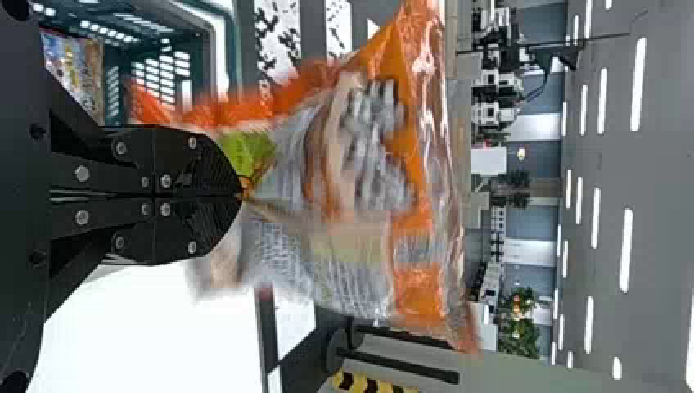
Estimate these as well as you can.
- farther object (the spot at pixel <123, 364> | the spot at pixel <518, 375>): spot at pixel <518, 375>
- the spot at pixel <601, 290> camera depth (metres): 6.6
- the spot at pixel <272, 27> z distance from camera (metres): 1.9
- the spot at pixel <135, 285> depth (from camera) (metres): 0.5
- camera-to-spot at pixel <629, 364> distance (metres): 4.9
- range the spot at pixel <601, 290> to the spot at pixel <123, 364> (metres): 8.1
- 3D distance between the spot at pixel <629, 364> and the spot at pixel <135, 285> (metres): 6.5
